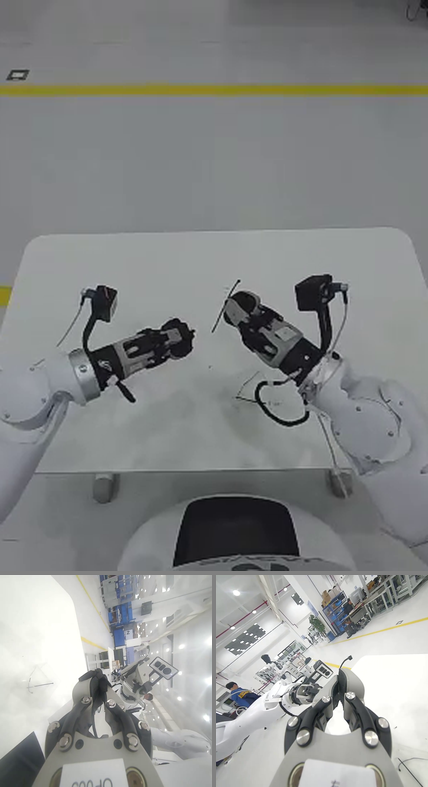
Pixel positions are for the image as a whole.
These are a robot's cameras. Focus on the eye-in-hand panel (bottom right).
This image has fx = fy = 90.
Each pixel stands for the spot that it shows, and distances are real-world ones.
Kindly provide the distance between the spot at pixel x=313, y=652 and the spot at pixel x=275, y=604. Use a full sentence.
The vector from the spot at pixel x=313, y=652 to the spot at pixel x=275, y=604 has a length of 3.28m.
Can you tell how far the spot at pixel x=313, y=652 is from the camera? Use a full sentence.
The camera is separated from the spot at pixel x=313, y=652 by 5.63m.
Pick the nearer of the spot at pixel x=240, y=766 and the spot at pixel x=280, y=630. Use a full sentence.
For the spot at pixel x=240, y=766 versus the spot at pixel x=280, y=630, closer to the camera is the spot at pixel x=240, y=766.
